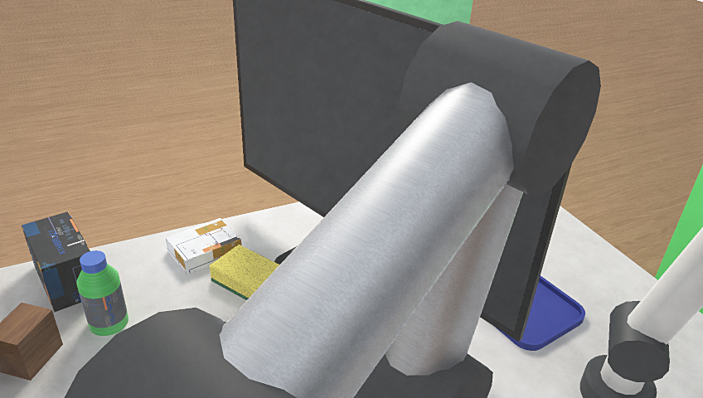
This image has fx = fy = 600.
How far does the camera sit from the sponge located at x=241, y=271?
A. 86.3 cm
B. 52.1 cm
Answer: A
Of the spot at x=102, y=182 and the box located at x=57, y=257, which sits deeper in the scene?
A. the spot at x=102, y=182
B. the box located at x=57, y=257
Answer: A
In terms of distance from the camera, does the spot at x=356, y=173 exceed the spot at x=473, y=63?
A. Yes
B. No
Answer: A
